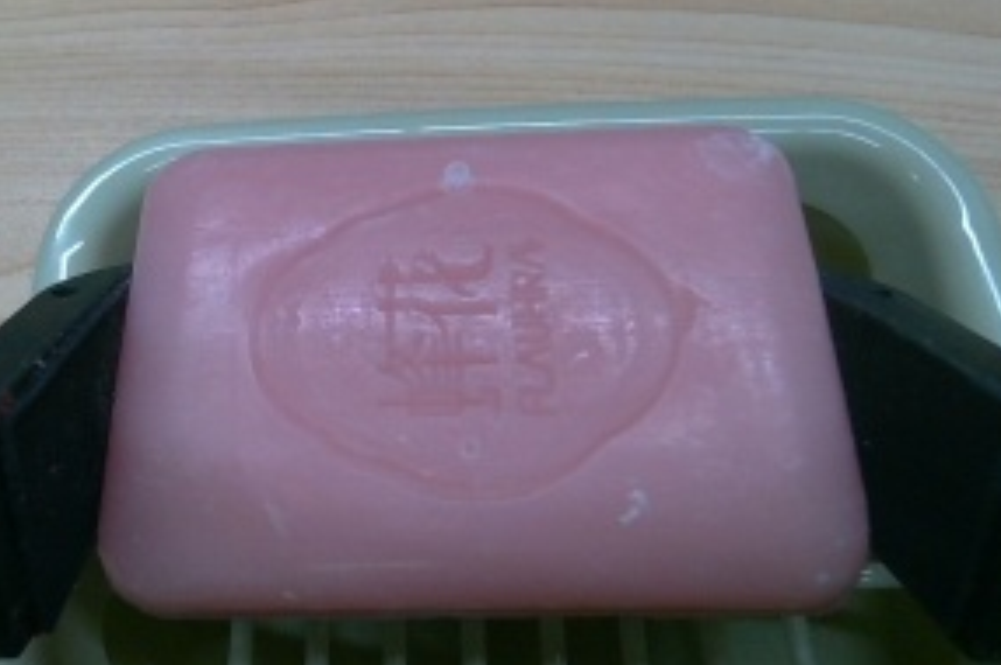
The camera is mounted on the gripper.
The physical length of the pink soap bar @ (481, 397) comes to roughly 6.7 cm.
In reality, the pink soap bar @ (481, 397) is 4.5 cm wide.
